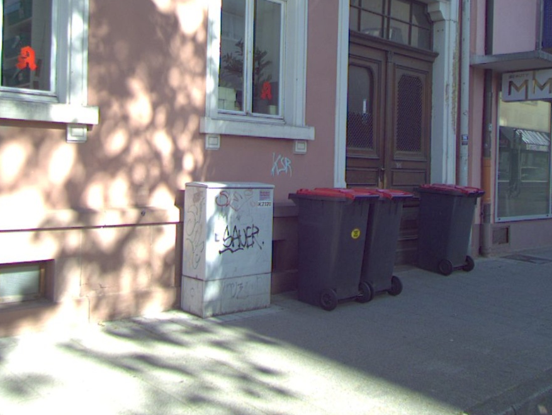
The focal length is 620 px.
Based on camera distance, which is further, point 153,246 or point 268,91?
point 268,91

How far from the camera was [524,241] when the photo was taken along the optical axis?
408 inches

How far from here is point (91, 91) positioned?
4.80m

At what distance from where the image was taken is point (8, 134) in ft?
14.2

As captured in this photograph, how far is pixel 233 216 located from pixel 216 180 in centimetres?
49

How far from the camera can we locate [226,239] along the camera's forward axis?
5.34 m

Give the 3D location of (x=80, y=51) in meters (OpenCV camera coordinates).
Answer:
(-1.53, -1.17, 4.72)

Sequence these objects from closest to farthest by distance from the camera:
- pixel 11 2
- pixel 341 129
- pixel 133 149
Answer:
1. pixel 133 149
2. pixel 11 2
3. pixel 341 129

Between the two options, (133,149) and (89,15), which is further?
(133,149)

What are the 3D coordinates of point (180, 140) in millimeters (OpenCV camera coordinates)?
(-847, -561, 5439)

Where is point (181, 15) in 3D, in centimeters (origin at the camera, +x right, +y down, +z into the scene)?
(-84, -163, 539)

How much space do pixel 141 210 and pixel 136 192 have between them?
0.61ft

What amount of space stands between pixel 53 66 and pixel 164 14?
107 cm

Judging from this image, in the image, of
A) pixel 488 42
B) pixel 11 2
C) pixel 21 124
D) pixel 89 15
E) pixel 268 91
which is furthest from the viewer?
pixel 488 42

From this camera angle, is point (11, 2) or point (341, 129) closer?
point (11, 2)

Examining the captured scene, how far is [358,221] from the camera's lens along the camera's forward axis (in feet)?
19.1

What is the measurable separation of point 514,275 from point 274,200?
12.6ft

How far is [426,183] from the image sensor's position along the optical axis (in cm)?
804

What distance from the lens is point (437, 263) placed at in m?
7.95

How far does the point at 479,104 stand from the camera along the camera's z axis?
9194 millimetres

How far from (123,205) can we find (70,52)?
4.07 feet

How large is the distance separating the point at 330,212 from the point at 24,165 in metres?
2.72

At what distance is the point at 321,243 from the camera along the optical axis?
5910 millimetres
